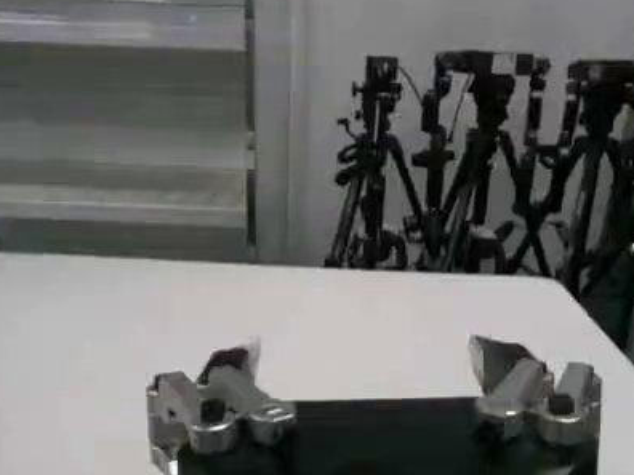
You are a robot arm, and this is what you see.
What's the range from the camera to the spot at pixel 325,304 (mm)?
Estimated at 582 millimetres.
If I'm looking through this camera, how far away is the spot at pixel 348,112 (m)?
1.588 metres or so.
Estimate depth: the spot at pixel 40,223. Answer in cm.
Around 156.0 centimetres.
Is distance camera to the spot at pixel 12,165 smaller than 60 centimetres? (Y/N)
N.
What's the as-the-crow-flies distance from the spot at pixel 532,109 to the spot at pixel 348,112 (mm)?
My estimate is 538 millimetres.
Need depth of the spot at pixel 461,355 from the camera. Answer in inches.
Estimated at 19.1 inches.
